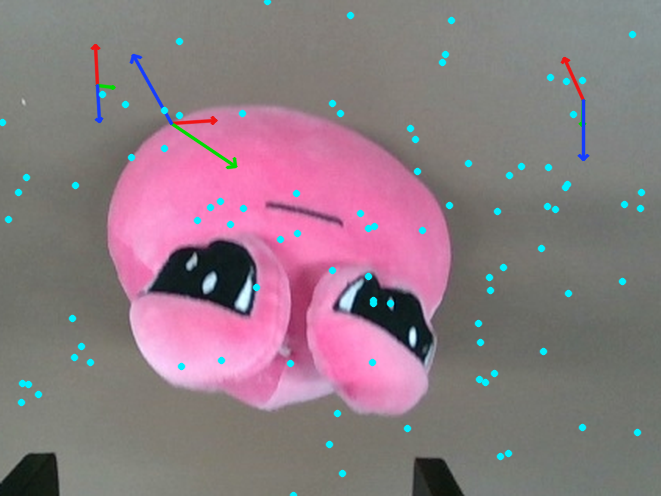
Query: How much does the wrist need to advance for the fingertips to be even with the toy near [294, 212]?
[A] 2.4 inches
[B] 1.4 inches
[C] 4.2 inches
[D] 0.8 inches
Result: C
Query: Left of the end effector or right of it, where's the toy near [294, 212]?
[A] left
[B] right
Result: B
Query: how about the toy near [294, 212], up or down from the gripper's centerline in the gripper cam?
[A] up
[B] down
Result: A
